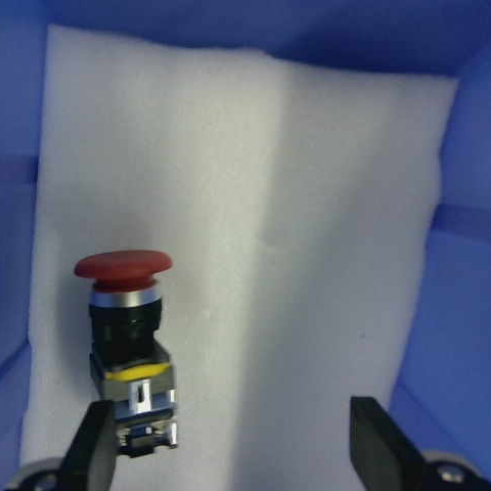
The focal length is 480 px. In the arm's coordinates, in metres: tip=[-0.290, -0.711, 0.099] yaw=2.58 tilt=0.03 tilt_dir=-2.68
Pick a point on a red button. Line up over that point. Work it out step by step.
Red button: at (119, 271)
Going straight down, the gripper lands at: (219, 358)
Gap right in the picture ≈ -0.039 m
Gap up in the picture ≈ 0.047 m
Picture right, in the arm's axes = (cos(yaw), sin(yaw)) = (cos(2.58), sin(2.58)) = (-0.846, 0.533)
Picture up, in the arm's axes = (-sin(yaw), cos(yaw)) = (-0.533, -0.846)
Move = gap right × picture right + gap up × picture up = -0.039 × (-0.846, 0.533) + 0.047 × (-0.533, -0.846) = (0.008, -0.061) m
Target = tip + move = (-0.290, -0.711) + (0.008, -0.061) = (-0.282, -0.772) m
Distance to move = √(0.008² + (-0.061)²) = 0.062 m
Lined up before the move (within 0.02 m)? 0.062 ≥ 0.02, so no
